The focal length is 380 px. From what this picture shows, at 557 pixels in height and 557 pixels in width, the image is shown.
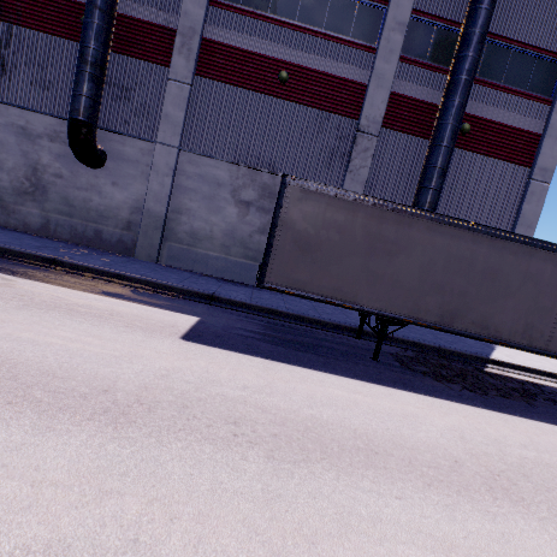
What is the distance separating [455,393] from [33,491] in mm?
8371

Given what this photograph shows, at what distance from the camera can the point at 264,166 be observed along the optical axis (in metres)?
16.7

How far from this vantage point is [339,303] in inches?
384

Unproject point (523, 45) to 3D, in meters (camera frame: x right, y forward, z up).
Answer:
(10.38, 16.57, 9.82)

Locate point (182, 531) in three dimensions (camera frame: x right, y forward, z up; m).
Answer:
(-0.78, 3.05, -2.06)

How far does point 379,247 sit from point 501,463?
17.8 ft

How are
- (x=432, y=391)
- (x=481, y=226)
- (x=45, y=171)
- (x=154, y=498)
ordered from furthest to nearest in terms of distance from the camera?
(x=45, y=171) → (x=481, y=226) → (x=432, y=391) → (x=154, y=498)

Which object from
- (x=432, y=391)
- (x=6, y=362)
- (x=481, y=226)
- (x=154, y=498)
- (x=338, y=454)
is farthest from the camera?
(x=481, y=226)

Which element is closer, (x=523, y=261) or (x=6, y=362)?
(x=6, y=362)

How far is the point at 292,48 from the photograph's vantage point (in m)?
16.3

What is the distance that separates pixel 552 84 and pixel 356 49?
28.7 ft

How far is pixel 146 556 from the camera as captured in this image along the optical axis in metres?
2.75

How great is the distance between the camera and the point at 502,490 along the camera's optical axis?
4869 mm

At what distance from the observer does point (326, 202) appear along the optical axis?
9539 millimetres

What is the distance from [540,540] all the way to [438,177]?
1347 cm

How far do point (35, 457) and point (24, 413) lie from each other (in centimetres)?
85

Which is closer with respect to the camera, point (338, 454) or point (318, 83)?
point (338, 454)

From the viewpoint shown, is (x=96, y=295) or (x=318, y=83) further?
(x=318, y=83)

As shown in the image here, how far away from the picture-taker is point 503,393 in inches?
385

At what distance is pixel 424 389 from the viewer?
854 centimetres

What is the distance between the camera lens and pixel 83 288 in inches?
410

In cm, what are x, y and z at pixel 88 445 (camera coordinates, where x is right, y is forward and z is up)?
(-193, 386, -170)

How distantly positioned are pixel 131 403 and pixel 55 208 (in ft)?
47.9
